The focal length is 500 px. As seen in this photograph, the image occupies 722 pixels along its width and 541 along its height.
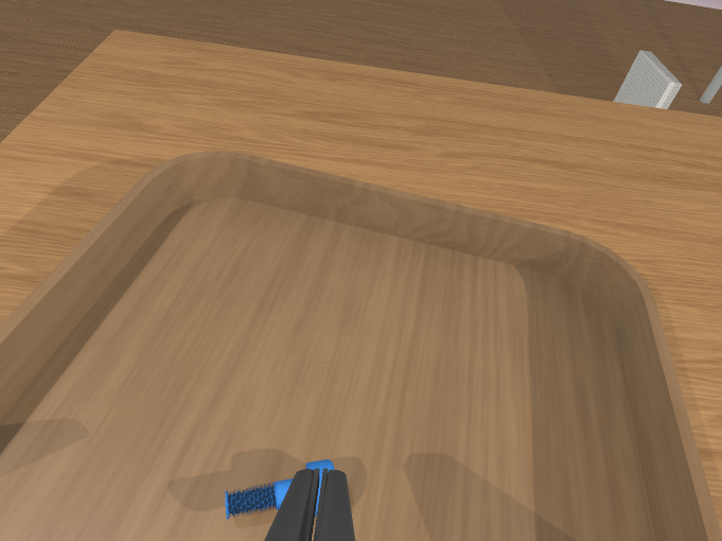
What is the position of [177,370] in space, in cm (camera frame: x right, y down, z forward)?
(-8.3, 4.6, 22.9)

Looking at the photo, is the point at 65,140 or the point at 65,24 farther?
the point at 65,24

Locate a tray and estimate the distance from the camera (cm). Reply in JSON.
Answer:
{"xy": [341, 361], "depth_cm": 24.4}

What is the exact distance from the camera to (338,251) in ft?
0.973

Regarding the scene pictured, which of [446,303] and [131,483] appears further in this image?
[446,303]

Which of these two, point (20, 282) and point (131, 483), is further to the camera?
point (20, 282)

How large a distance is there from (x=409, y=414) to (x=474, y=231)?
0.398ft

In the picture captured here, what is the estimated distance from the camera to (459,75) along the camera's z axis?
2.527 metres

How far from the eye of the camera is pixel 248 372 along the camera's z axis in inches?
9.16

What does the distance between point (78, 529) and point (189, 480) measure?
39 mm

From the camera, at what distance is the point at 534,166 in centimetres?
40.0

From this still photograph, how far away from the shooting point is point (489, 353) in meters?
0.258

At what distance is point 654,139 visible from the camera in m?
0.461

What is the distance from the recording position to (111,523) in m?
0.183

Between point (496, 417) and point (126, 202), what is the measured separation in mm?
213

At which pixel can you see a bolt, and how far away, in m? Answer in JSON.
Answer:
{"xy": [267, 494], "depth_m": 0.184}

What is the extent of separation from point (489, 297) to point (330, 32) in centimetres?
275.5

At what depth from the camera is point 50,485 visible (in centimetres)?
18.9

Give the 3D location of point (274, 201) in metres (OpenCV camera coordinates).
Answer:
(-0.055, -0.044, 0.314)
